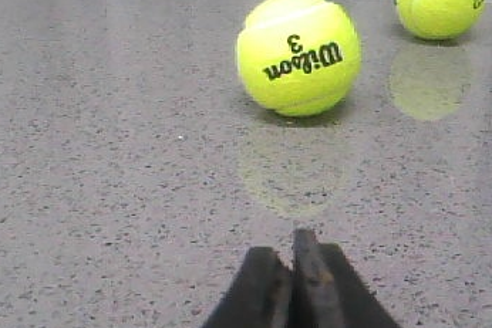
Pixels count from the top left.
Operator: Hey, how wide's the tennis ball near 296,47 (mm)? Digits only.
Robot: 66
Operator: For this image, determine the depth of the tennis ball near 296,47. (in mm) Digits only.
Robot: 357
